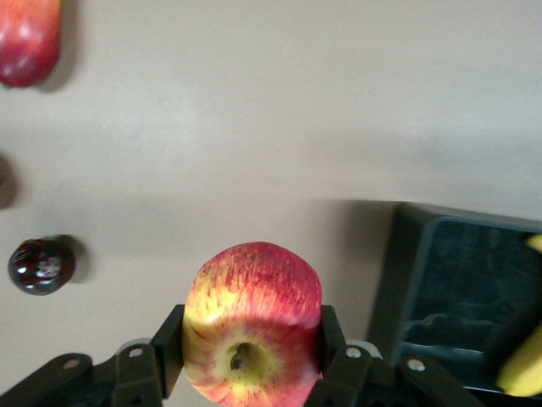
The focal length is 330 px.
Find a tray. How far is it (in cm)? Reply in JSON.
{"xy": [448, 280], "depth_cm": 37.6}
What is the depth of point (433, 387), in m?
0.095
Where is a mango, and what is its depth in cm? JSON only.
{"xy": [28, 38], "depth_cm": 29.5}
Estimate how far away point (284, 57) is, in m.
0.332
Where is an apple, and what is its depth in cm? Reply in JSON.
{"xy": [252, 309], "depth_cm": 13.3}
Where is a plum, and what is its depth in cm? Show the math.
Position in the image: (40, 265)
Edges: (41, 238), (41, 295)
Size in pixels = 295 - 238 = 57 px
Actual size ~ 6.1 cm
Distance from the camera = focal length * actual size / size in pixels = 330 * 6.1 / 57 = 35.3 cm
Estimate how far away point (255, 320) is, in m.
0.132
